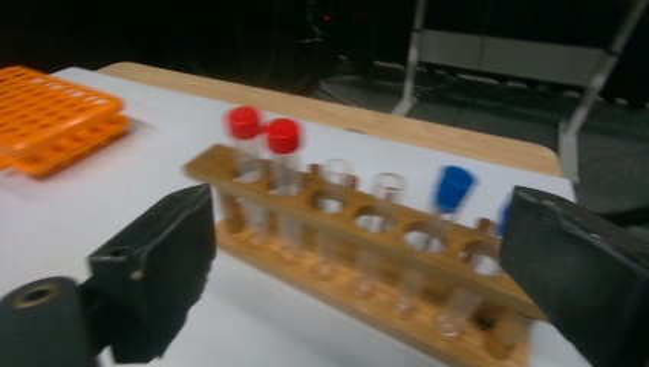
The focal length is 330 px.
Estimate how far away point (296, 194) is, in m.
0.204
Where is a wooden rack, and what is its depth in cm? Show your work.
Pixel: (490, 344)
Endpoints: (192, 161), (526, 328)
Apparent span = √((526 − 192)² + (328 − 161)²) = 373 px
True span ≈ 22.6 cm
Depth = focal length × true span ÷ apparent span = 330 × 22.6 ÷ 373 = 20.0 cm
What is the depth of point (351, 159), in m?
0.374
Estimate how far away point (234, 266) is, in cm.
26.6
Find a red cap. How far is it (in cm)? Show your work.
Pixel: (282, 132)
Endpoints: (268, 136), (299, 136)
Apparent span = 299 − 268 = 31 px
True span ≈ 1.6 cm
Depth = focal length × true span ÷ apparent span = 330 × 1.6 ÷ 31 = 17.0 cm
